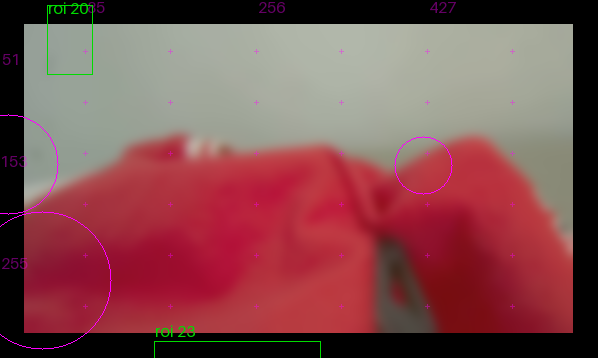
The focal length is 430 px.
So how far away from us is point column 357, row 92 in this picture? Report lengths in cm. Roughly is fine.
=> ~48 cm.
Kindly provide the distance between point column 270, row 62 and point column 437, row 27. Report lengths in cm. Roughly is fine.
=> ~18 cm.
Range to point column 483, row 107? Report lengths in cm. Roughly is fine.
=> ~51 cm.
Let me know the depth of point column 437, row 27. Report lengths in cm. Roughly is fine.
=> ~44 cm.
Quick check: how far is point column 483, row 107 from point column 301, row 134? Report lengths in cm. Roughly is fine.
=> ~23 cm.
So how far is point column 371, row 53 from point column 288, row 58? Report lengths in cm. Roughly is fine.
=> ~9 cm.
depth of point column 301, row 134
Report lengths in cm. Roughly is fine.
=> ~50 cm.
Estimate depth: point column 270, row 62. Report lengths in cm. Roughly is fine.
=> ~45 cm.
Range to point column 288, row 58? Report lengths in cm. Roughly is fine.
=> ~45 cm.
